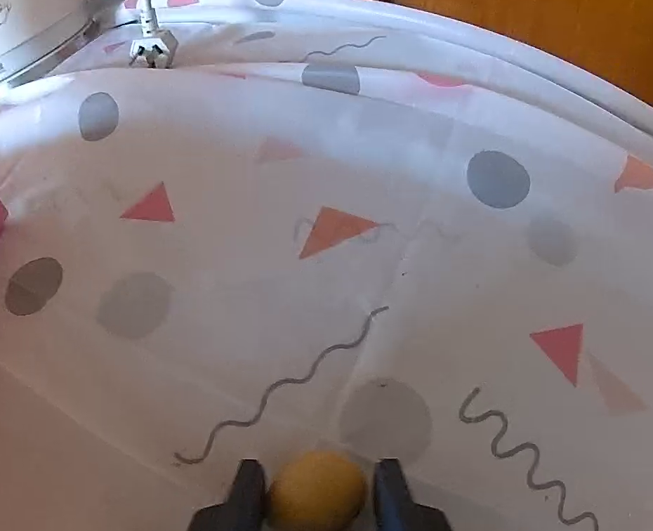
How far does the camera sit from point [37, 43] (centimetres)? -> 29.2 cm
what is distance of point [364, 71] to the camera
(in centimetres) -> 20.0 cm
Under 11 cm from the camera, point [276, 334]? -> nope
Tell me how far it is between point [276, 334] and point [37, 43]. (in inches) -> 14.6 in
